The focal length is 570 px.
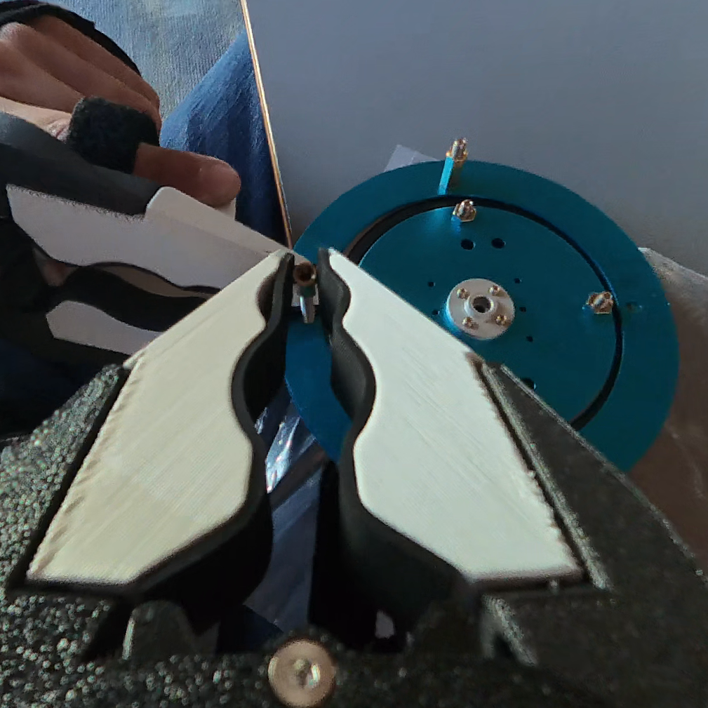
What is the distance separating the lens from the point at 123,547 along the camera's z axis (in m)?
0.07

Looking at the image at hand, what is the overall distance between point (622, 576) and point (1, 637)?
0.07 meters

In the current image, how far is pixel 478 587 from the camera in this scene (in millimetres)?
66

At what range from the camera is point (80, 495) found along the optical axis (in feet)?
0.24

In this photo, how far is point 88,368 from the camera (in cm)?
30.8

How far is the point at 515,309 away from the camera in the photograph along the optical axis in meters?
0.17

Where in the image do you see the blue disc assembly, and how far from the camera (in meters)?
(496, 317), 0.169 meters

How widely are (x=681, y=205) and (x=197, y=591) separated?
232 millimetres

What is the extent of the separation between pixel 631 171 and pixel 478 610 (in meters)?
0.22

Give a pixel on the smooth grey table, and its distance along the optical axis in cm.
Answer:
(584, 18), 26.7 cm

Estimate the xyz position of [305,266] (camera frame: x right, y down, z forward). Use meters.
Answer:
(-0.014, -0.025, 0.153)

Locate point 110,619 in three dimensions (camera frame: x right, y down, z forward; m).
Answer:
(-0.026, 0.028, 0.061)

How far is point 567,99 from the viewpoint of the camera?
0.25 meters

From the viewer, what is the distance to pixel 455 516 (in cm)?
7.3

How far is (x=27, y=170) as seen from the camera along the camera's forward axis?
142 mm

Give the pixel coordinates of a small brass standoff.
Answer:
(305,279)
